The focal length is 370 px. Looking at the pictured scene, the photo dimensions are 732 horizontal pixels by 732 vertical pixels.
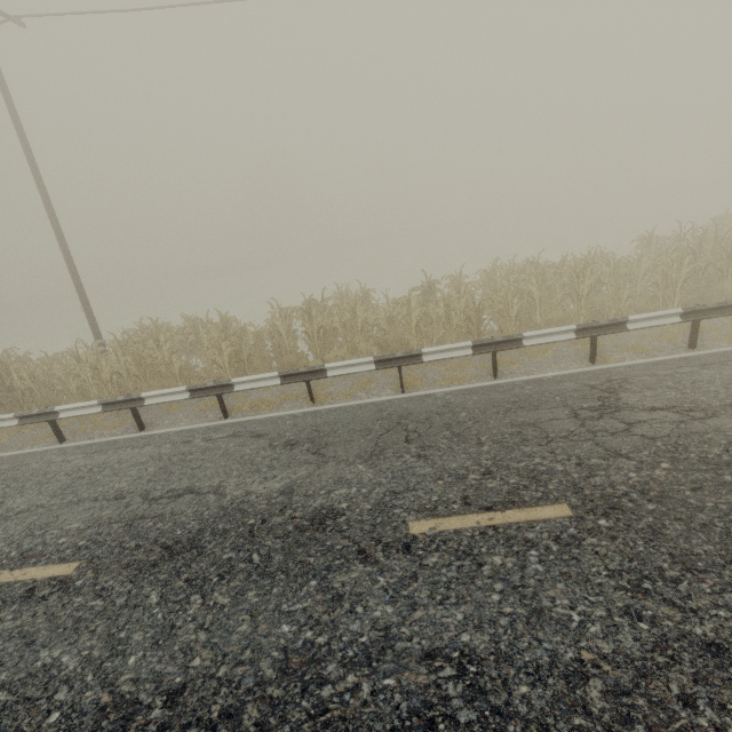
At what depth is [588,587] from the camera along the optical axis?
322 centimetres

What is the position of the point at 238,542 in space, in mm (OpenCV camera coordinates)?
(-1528, 2118, 4387)

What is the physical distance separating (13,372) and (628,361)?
595 inches

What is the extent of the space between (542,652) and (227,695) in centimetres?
251

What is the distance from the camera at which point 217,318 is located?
2436 cm

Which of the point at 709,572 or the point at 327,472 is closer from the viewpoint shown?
the point at 709,572

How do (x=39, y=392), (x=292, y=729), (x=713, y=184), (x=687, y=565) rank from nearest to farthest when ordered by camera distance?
(x=292, y=729) → (x=687, y=565) → (x=39, y=392) → (x=713, y=184)

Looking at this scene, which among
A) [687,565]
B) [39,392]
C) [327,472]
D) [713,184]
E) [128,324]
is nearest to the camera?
[687,565]

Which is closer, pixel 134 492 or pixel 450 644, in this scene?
pixel 450 644

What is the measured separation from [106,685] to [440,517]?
342 centimetres

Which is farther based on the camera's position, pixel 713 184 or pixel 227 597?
pixel 713 184

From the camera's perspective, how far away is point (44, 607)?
4.00 meters

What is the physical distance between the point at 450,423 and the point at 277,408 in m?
4.07

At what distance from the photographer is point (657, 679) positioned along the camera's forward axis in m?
2.57

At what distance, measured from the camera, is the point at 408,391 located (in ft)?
26.2

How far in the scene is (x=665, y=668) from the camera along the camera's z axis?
2.62 metres

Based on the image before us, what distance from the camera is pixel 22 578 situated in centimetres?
445

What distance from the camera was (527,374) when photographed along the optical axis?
25.4 ft

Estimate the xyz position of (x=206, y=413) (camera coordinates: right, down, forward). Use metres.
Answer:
(-3.85, 1.14, 8.82)

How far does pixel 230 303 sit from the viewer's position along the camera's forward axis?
30859 mm

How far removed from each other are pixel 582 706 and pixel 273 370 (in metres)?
9.63

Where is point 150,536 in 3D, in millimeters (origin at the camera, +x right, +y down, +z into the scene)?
(-2796, 2217, 4746)
